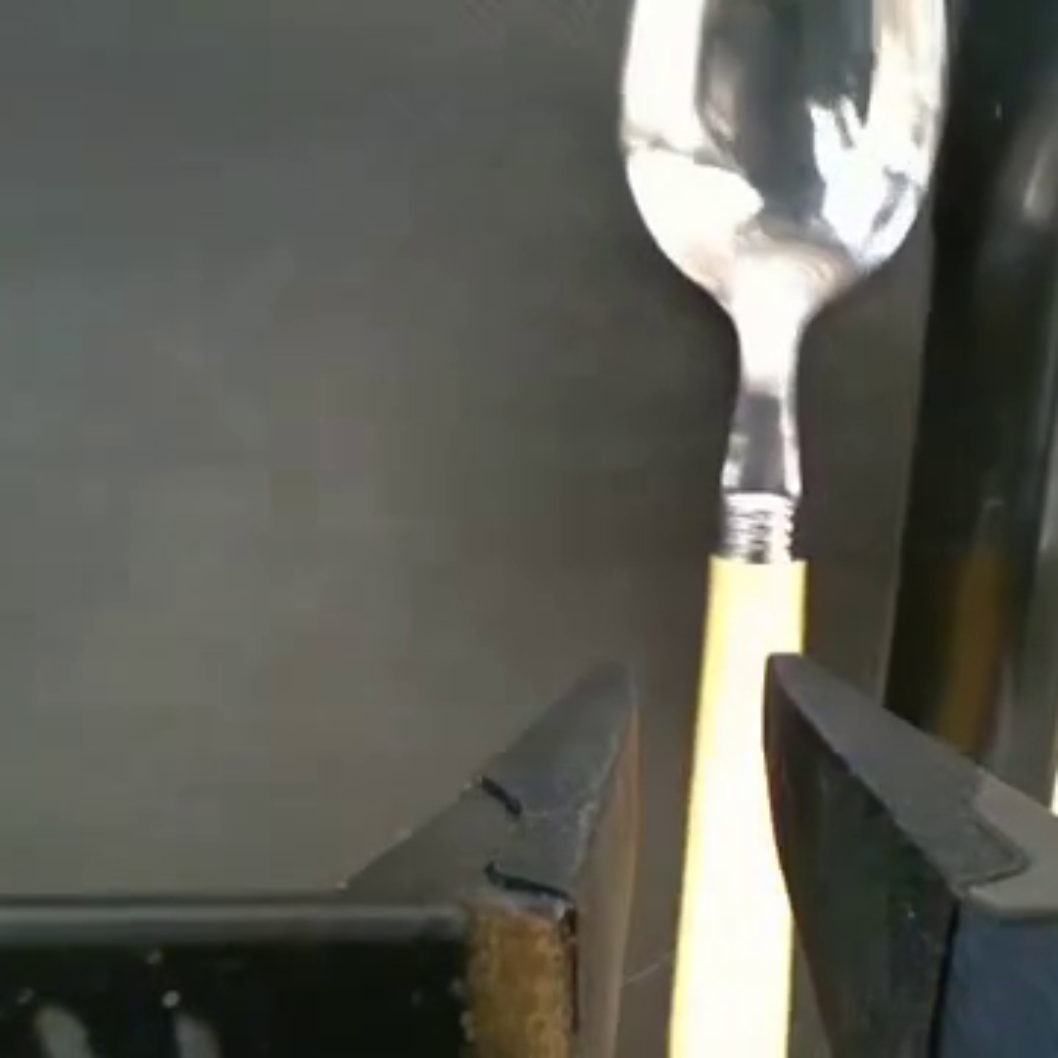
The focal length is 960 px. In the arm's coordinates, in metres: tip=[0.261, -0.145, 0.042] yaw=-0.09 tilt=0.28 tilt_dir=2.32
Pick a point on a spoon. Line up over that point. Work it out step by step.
Spoon: pixel (780, 89)
Going straight down, the gripper lands at: (739, 609)
Error right in the image ≈ 0.003 m
Error up in the image ≈ 0.075 m
Image right, in the arm's axes = (cos(yaw), sin(yaw)) = (cos(-0.09), sin(-0.09)) = (0.996, -0.090)
Image up, in the arm's axes = (-sin(yaw), cos(yaw)) = (0.090, 0.996)
Move = error right × image right + error up × image up = 0.003 × (0.996, -0.090) + 0.075 × (0.090, 0.996) = (0.010, 0.074) m
Target = tip + move = (0.261, -0.145) + (0.010, 0.074) = (0.271, -0.071) m
Distance to move = √(0.010² + 0.074²) = 0.075 m
Lined up to begin with (within 0.02 m)? 0.075 ≥ 0.02, so no
